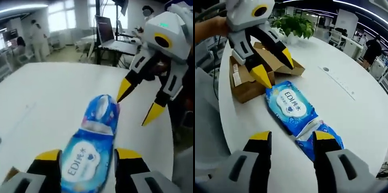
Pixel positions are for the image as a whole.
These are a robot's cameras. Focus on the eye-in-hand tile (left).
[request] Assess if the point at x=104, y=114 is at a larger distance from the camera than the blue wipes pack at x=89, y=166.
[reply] Yes.
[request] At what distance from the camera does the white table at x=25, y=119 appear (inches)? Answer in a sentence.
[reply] From the lens, the white table at x=25, y=119 is about 13.0 in away.
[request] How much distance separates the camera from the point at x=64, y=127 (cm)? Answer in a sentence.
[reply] The estimated depth of the point at x=64, y=127 from the camera is 31.4 cm.
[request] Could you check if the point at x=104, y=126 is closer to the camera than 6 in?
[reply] No.
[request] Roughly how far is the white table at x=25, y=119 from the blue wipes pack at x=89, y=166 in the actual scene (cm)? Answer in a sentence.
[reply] distance from the white table at x=25, y=119 to the blue wipes pack at x=89, y=166 is roughly 30.7 cm
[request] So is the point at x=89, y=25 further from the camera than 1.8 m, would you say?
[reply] Yes.
